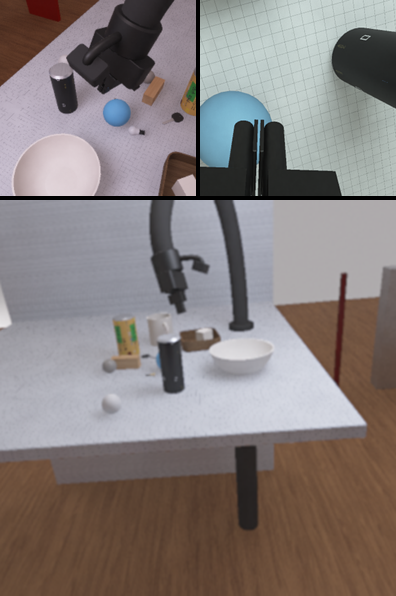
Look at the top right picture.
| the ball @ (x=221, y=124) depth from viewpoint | 19.7 cm. |
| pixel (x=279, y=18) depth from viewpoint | 24.8 cm. |
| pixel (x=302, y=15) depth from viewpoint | 25.4 cm. |
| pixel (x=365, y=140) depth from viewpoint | 31.7 cm. |
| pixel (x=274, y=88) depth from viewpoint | 26.6 cm. |
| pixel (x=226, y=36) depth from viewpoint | 23.7 cm. |
